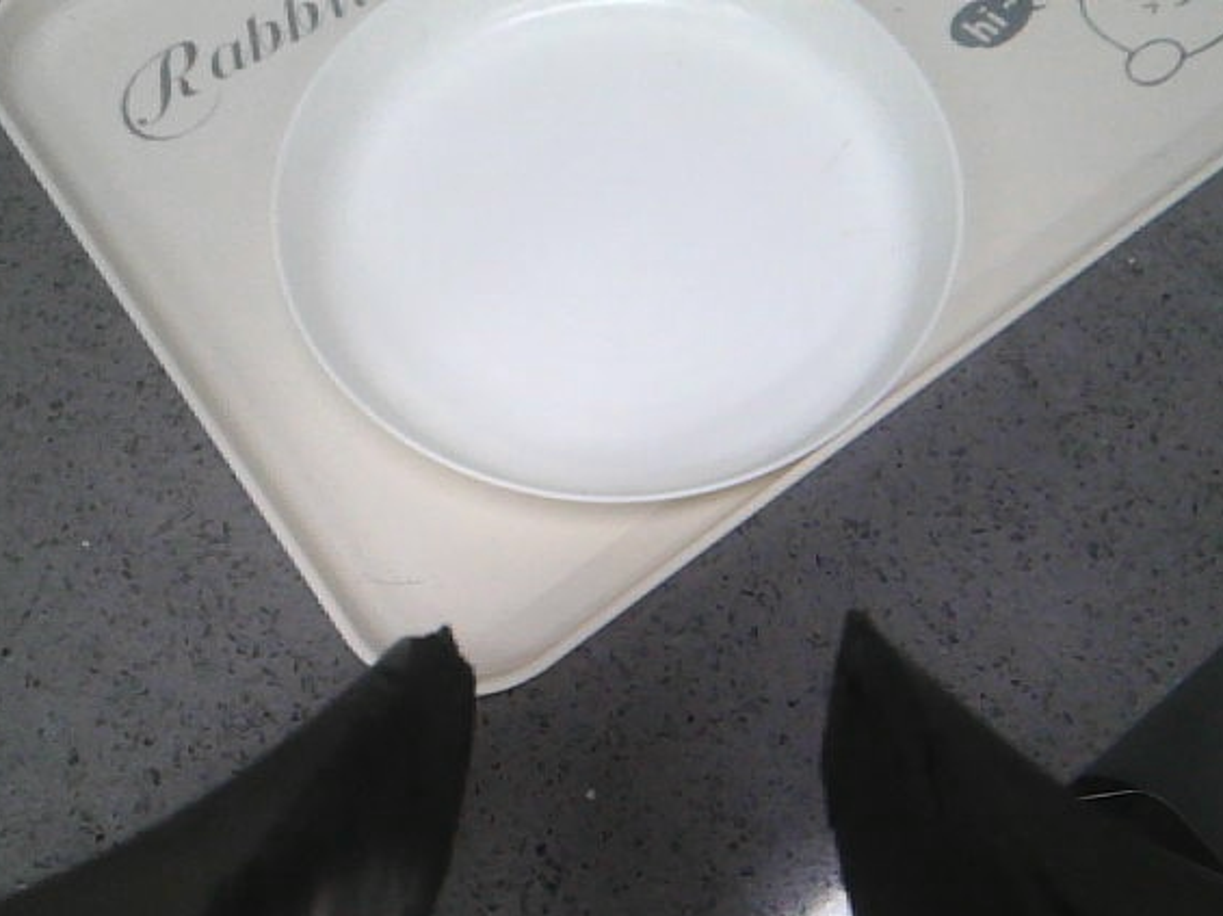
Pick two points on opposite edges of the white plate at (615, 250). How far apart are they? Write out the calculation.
Real size ≈ 18.3 cm
Edges: (278, 250), (955, 250)
Apparent size = 955 − 278 = 677 px
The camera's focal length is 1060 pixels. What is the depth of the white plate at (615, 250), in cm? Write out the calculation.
Depth = focal length × real size / apparent size = 1060 × 18.3 / 677 = 28.7 cm
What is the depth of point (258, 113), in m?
0.326
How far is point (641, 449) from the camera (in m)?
0.281
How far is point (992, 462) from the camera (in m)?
0.284
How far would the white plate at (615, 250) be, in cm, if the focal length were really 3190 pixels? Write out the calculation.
Depth = focal length × real size / apparent size = 3190 × 18.3 / 677 = 86.2 cm
